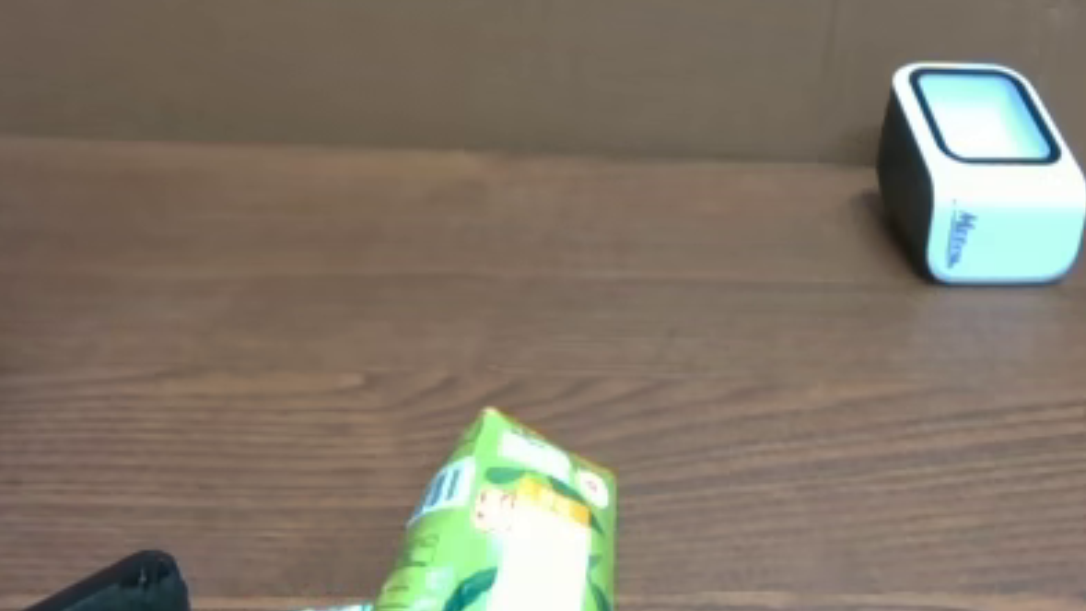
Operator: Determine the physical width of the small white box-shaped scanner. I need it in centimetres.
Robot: 10.9 centimeters
